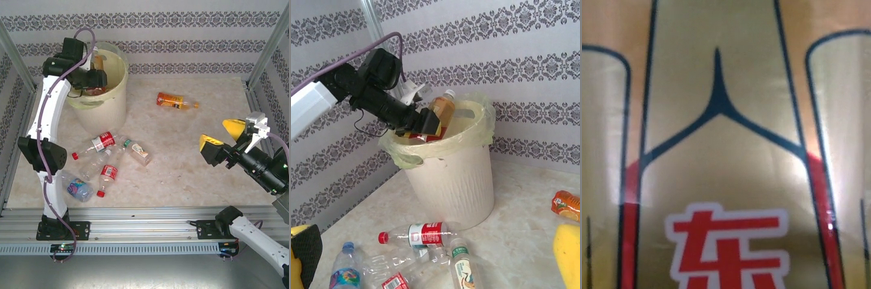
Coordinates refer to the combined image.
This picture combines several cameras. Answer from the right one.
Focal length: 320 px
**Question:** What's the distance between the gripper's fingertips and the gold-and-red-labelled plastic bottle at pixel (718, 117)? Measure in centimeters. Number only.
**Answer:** 5.3

